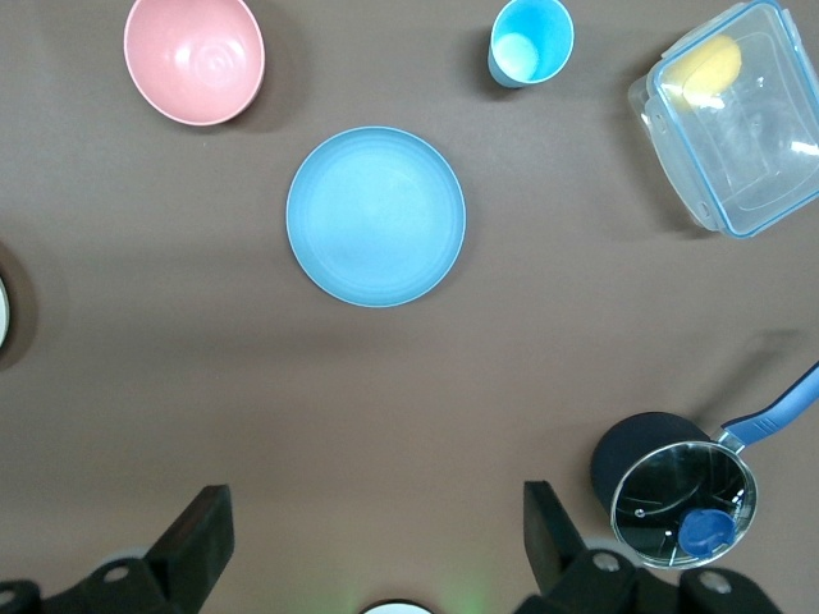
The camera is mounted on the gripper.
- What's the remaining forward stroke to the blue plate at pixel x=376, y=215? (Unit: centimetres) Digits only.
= 41.9
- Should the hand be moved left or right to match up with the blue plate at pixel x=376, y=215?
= left
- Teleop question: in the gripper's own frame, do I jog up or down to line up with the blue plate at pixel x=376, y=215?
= up
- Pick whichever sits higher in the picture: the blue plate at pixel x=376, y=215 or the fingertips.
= the blue plate at pixel x=376, y=215
